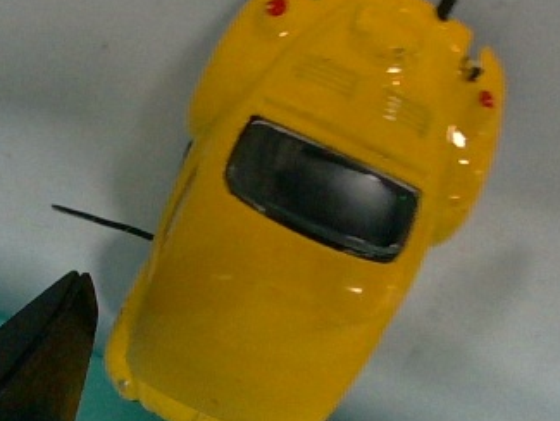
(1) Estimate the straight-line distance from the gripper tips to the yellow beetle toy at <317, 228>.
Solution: Close to 1.6 centimetres.
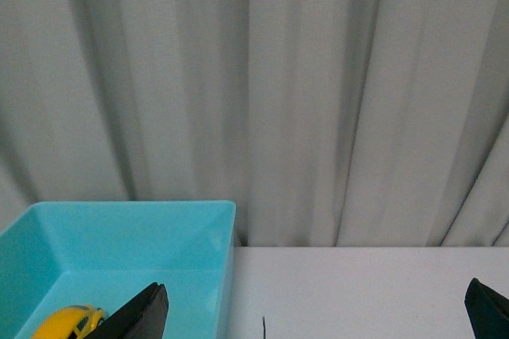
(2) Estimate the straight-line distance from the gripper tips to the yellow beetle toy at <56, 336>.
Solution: Close to 34.0 centimetres.
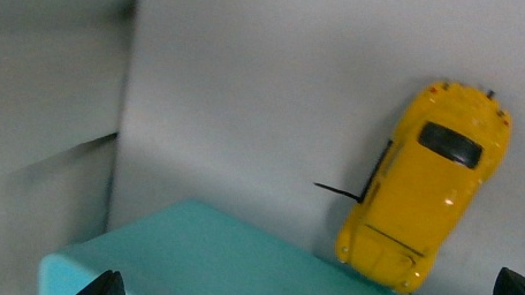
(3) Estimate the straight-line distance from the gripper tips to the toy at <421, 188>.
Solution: Close to 10.6 centimetres.
